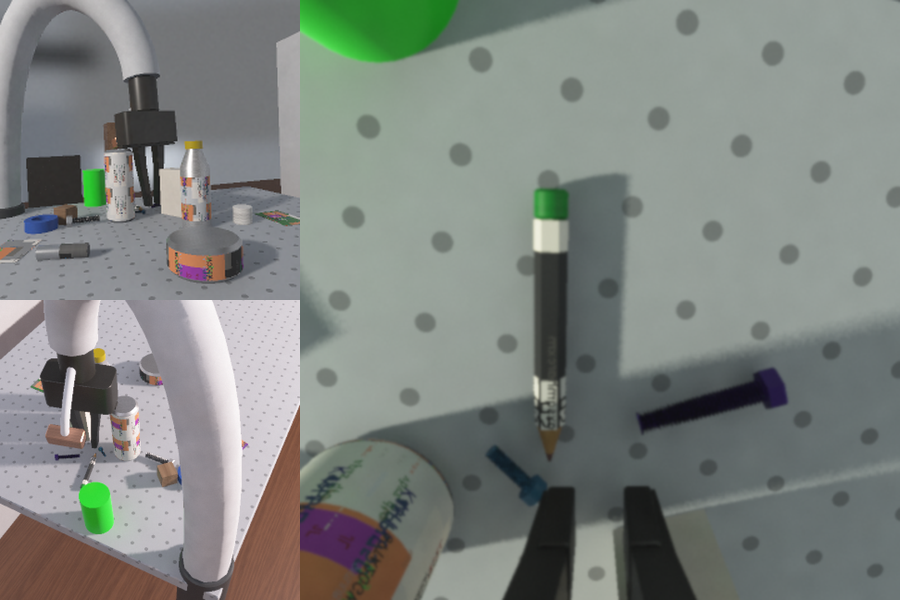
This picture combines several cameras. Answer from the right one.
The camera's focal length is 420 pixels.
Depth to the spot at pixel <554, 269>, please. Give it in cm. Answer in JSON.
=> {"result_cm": 13}
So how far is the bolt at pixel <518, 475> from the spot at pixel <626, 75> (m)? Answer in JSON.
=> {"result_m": 0.13}
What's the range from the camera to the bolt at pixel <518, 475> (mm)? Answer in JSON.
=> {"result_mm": 143}
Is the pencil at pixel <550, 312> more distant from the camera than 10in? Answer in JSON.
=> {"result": false}
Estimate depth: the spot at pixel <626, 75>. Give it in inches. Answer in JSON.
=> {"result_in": 5}
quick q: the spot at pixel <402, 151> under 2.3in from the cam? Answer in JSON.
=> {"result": false}
